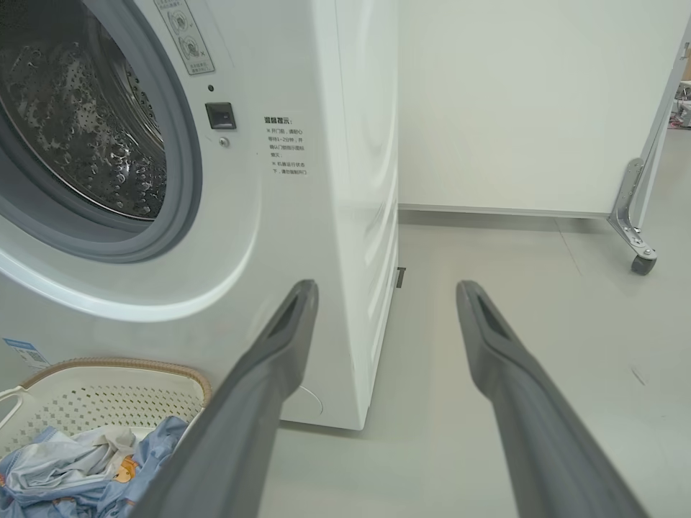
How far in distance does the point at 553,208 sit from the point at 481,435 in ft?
2.190

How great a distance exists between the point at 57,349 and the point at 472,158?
908mm

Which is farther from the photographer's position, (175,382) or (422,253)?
(422,253)

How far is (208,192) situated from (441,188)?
713 mm

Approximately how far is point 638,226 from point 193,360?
108.0cm

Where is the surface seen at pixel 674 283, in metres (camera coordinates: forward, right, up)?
(0.737, 0.762, -0.053)

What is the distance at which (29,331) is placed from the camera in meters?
0.525

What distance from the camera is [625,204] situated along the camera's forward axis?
84.6cm

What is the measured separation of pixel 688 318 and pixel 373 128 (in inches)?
29.55

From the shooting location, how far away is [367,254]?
0.459 m

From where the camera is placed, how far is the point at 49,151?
0.515 meters

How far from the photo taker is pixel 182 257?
0.407m

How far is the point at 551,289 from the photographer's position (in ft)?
2.493

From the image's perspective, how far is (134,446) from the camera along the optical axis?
20.26 inches

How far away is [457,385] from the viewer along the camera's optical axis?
1.893 feet

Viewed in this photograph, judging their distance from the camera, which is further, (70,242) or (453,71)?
(453,71)

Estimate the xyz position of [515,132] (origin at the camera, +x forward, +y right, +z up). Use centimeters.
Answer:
(82.5, 40.2, 30.3)

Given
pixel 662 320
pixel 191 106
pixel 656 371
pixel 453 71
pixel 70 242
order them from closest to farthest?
pixel 191 106
pixel 70 242
pixel 656 371
pixel 662 320
pixel 453 71

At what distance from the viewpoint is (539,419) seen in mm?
67

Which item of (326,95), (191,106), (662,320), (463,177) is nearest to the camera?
(326,95)

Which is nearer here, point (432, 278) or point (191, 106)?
point (191, 106)

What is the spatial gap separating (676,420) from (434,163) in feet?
2.352

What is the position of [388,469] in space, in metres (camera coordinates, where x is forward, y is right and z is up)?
(0.472, 0.060, -0.298)
